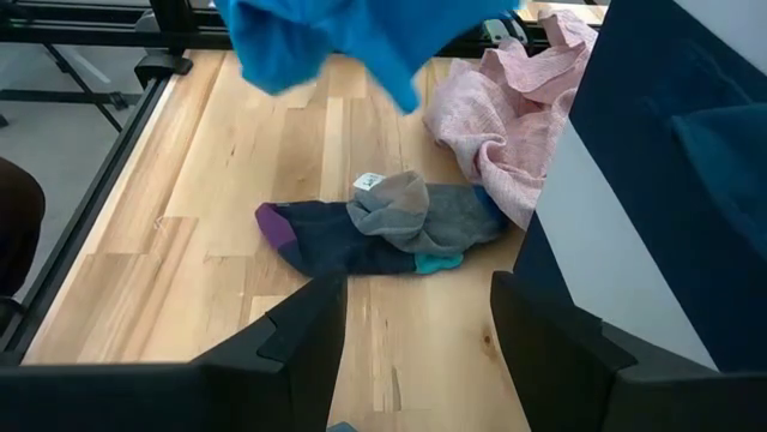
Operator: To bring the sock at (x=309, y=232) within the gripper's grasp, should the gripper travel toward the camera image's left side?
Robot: yes
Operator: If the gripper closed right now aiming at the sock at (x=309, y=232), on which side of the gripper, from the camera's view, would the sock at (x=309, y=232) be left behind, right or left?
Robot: left
